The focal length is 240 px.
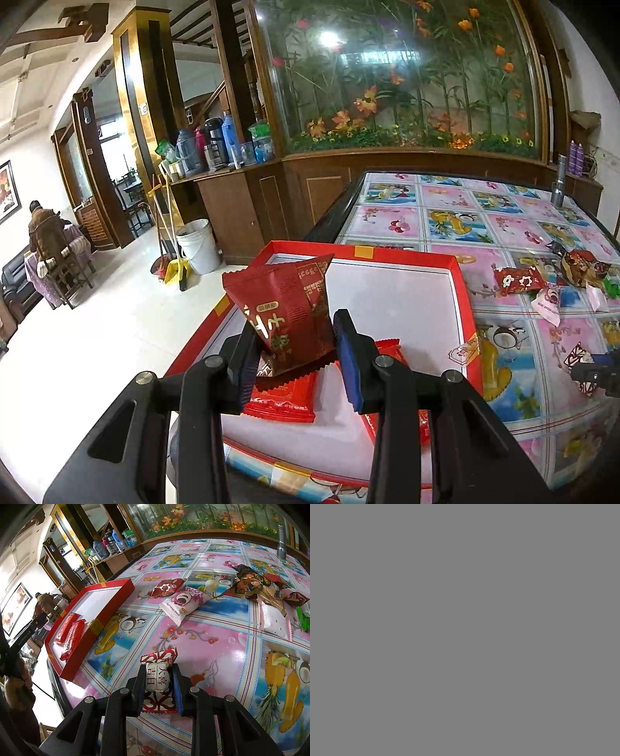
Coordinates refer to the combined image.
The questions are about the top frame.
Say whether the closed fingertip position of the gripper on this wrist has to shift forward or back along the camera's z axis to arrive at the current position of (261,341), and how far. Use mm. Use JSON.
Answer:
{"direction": "back", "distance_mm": 34}

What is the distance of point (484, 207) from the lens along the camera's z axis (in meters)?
0.419

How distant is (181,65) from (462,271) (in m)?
5.027

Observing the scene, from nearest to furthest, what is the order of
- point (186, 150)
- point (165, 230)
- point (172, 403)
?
point (172, 403)
point (186, 150)
point (165, 230)

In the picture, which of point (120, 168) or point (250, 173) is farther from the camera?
point (120, 168)

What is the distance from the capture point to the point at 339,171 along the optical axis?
135.4 cm

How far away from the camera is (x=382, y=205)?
49.3 centimetres

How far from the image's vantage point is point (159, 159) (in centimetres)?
160.6

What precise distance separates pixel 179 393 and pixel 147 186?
2.325m

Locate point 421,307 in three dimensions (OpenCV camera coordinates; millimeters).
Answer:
(135, 58, 234)

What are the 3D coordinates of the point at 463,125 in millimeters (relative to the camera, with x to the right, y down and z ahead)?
(979, -765, 1012)

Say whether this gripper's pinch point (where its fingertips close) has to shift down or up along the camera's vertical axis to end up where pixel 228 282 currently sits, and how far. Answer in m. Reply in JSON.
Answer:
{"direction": "up", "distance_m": 0.022}

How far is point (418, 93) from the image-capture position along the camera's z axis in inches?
39.83

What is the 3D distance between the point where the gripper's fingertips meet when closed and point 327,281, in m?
0.171

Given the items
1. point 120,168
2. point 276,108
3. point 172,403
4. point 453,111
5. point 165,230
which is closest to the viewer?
point 172,403

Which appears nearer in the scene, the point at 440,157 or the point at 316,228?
the point at 316,228

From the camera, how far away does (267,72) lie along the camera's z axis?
116.5cm

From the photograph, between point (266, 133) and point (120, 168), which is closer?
point (266, 133)

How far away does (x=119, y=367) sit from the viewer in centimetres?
110.6

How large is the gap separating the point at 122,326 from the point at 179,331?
0.626 meters

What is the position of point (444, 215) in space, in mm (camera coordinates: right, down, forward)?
(297, -78, 416)

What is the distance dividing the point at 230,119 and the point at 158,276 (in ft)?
4.787

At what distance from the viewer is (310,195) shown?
1511mm

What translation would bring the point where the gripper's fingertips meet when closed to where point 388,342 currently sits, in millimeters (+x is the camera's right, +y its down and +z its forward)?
(81, 43, 62)

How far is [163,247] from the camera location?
6.552ft

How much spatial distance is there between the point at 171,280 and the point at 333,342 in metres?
2.053

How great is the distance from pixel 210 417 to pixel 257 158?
1.539 meters
